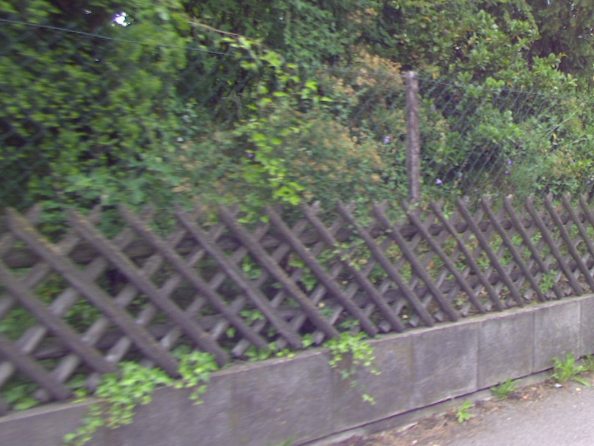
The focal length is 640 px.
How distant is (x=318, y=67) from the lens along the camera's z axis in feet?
13.7

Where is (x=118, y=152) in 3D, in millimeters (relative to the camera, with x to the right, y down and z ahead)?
(-792, -316, 3098)

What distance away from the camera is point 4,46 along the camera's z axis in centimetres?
278

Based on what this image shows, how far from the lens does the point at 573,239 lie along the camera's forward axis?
198 inches

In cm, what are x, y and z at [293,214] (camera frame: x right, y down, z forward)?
(-1, -4, 318)

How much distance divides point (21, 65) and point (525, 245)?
2.87 m

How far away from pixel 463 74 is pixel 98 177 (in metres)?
3.26

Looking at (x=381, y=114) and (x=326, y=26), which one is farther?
(x=381, y=114)

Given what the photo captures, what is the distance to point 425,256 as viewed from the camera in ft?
14.4

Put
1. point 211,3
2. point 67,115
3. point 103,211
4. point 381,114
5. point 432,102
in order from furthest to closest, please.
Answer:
point 432,102 > point 381,114 > point 211,3 > point 67,115 > point 103,211

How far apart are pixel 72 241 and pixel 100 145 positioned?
0.70 meters

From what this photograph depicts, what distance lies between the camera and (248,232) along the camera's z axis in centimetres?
287

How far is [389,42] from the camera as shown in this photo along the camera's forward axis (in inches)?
205

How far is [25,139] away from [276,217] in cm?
116

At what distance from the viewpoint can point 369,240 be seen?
326 centimetres

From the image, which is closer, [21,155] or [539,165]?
[21,155]

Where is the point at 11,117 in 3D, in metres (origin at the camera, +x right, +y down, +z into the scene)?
(-1.14, -0.42, 2.85)

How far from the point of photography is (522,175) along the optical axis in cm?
490

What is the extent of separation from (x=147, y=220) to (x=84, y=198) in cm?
27

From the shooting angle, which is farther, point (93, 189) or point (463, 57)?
point (463, 57)

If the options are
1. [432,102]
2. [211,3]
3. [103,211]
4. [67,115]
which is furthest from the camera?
[432,102]

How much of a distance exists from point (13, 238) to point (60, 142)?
44 centimetres

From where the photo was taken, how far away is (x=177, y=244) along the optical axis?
2.73 meters
